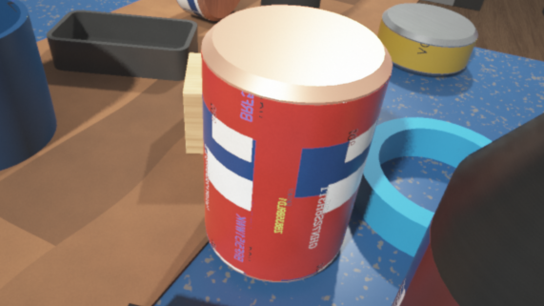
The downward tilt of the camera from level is 41°.
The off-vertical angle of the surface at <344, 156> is 0°.
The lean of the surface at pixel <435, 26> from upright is 90°.
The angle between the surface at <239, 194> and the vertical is 0°.
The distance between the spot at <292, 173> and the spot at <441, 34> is 26.3 centimetres.
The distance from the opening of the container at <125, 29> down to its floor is 2.3 centimetres.
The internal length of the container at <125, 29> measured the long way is 10.0 centimetres.
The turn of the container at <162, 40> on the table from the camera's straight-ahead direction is 88°.
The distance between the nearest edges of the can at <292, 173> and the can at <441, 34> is 17.4 centimetres.
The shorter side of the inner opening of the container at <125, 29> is 4.8 centimetres.
